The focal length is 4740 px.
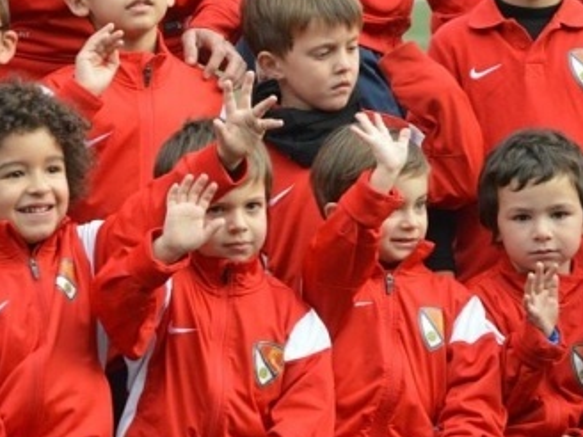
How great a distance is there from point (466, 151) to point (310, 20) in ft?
2.03

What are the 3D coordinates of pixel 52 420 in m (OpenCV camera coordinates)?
(-0.53, 0.44, 10.41)

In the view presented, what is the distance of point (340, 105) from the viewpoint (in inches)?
454

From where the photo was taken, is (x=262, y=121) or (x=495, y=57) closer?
(x=262, y=121)

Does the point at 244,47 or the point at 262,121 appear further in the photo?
the point at 244,47

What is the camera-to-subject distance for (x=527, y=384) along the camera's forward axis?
36.7 ft

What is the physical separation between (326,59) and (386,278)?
595mm

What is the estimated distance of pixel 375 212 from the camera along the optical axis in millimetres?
10638

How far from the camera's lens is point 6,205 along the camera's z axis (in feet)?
35.0

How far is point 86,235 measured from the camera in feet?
35.9

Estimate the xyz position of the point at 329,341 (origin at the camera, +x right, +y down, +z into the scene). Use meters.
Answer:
(0.09, 0.29, 10.96)

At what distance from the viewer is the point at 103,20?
456 inches

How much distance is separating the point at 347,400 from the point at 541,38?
149cm

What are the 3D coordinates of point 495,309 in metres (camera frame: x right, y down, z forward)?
(0.49, 0.22, 11.42)

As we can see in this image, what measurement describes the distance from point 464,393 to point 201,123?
0.89 m

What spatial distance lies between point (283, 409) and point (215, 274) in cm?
36

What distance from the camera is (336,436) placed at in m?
10.9

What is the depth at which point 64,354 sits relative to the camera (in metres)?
10.5

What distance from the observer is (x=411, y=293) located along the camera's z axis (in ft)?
36.7

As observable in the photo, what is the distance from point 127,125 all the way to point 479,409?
45.6 inches
